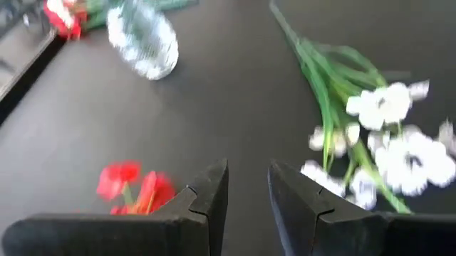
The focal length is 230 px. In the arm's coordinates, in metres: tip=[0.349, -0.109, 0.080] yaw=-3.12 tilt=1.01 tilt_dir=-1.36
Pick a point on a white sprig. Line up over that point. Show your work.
White sprig: pixel (385, 142)
Going straight down, the gripper lands at: (275, 217)
Offset right in the picture ≈ 0.090 m
Offset up in the picture ≈ 0.046 m
Picture right, in the arm's axes = (cos(yaw), sin(yaw)) = (cos(-3.12), sin(-3.12)) = (-1.000, -0.022)
Picture up, in the arm's axes = (-sin(yaw), cos(yaw)) = (0.022, -1.000)
Move = offset right × picture right + offset up × picture up = 0.090 × (-1.000, -0.022) + 0.046 × (0.022, -1.000) = (-0.089, -0.048) m
Target = tip + move = (0.349, -0.109) + (-0.089, -0.048) = (0.260, -0.157) m
Distance to move = √((-0.089)² + (-0.048)²) = 0.101 m
Lined up to begin with (within 0.02 m)? 0.101 ≥ 0.02, so no
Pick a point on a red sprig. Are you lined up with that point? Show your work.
Red sprig: pixel (149, 193)
Going straight down, the gripper lands at: (275, 217)
Offset right in the picture ≈ -0.104 m
Offset up in the picture ≈ 0.024 m
Picture right, in the arm's axes = (cos(yaw), sin(yaw)) = (cos(-3.12), sin(-3.12)) = (-1.000, -0.022)
Picture up, in the arm's axes = (-sin(yaw), cos(yaw)) = (0.022, -1.000)
Move = offset right × picture right + offset up × picture up = -0.104 × (-1.000, -0.022) + 0.024 × (0.022, -1.000) = (0.105, -0.022) m
Target = tip + move = (0.349, -0.109) + (0.105, -0.022) = (0.454, -0.131) m
Distance to move = √(0.105² + (-0.022)²) = 0.107 m
Lined up (within 0.02 m)? 0.107 ≥ 0.02, so no
